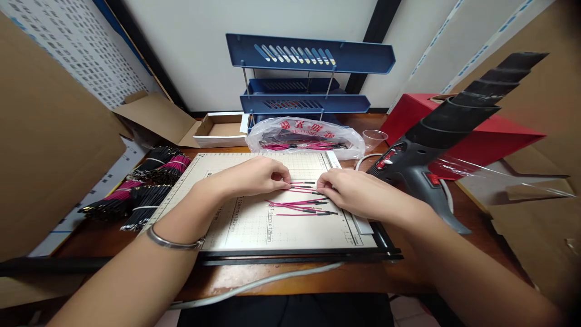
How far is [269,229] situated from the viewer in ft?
0.679

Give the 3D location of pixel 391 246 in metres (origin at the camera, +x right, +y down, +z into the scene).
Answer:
(0.148, 0.149, 0.200)

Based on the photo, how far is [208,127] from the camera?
0.512 metres

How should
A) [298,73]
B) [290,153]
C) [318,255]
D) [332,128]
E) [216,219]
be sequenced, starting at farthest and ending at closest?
[298,73]
[332,128]
[290,153]
[216,219]
[318,255]

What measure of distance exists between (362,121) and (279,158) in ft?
1.721

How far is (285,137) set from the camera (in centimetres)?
46.1

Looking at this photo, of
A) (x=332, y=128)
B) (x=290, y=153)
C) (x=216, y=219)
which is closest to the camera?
(x=216, y=219)

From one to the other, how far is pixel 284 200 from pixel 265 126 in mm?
242

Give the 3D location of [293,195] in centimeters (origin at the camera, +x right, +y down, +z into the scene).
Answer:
(1.5, 7.1, 25.3)

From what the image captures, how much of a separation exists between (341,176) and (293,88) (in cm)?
53.1

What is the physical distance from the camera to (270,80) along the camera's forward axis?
1.703ft

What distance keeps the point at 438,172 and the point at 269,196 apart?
41.5 cm

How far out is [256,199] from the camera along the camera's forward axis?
0.804 feet

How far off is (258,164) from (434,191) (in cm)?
28.5

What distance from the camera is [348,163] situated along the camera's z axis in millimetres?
396

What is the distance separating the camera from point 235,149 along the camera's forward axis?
432 mm

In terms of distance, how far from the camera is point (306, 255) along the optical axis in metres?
0.195

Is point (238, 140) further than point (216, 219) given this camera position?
Yes

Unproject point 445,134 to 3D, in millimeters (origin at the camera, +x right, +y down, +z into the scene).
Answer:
(225, -55, 201)

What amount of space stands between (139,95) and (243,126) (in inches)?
11.29

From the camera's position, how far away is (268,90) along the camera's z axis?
54.4 centimetres
